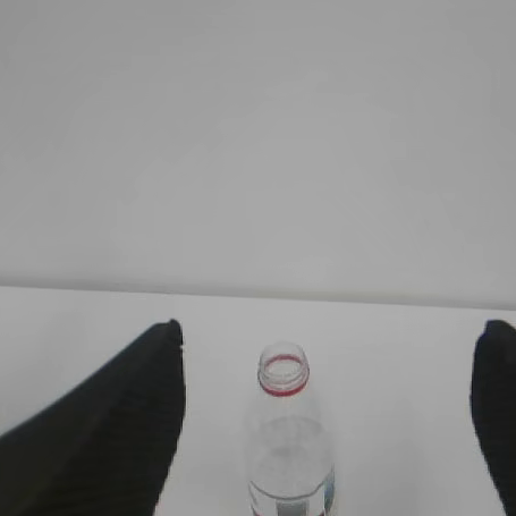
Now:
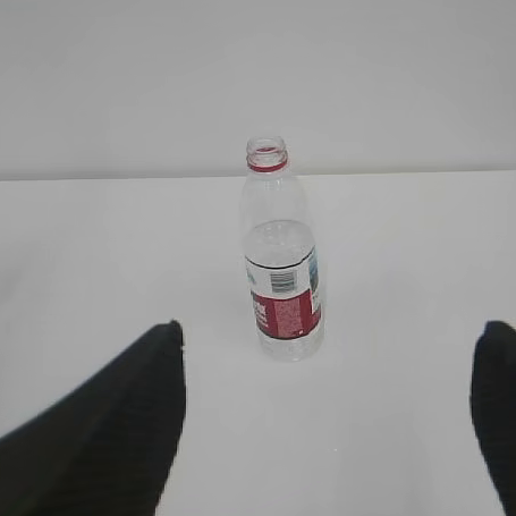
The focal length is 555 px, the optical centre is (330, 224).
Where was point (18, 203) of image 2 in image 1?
[6, 320]
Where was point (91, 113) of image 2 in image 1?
[95, 226]
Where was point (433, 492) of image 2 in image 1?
out of view
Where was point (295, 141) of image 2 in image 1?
[315, 266]
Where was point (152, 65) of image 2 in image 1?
[165, 184]
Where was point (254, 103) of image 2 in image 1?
[273, 227]
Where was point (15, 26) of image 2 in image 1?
[19, 138]
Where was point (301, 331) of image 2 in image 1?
out of view
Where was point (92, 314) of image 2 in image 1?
hidden
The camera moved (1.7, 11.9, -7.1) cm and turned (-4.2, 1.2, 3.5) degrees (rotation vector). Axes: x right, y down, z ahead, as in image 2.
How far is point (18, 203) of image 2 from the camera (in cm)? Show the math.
Match in image 1: (6, 320)
Lens distortion: small
With the camera's turn undone = (6, 320) rotated by (4.2, -1.2, -3.5) degrees = (-1, 299)
Parallax in y = 299 - 203 = 96 px
Pixels from centre = 299 - 224 = 75 px
Depth = (focal length * move down - pixels from centre * move ahead) / parallax = (555 * 11.9 - 75 * (-7.1)) / 96 = (6604.5 - (-532.5)) / 96 = 7137 / 96 = 74.3 cm
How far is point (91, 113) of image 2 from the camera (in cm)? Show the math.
Match in image 1: (95, 226)
Lens distortion: small
With the camera's turn undone = (95, 226) rotated by (4.2, -1.2, -3.5) degrees = (80, 200)
Parallax in y = 200 - 113 = 87 px
Pixels from centre = 200 - 224 = -24 px
Depth = (focal length * move down - pixels from centre * move ahead) / parallax = (555 * 11.9 - (-24) * (-7.1)) / 87 = (6604.5 - 170.4) / 87 = 6434.1 / 87 = 74.0 cm
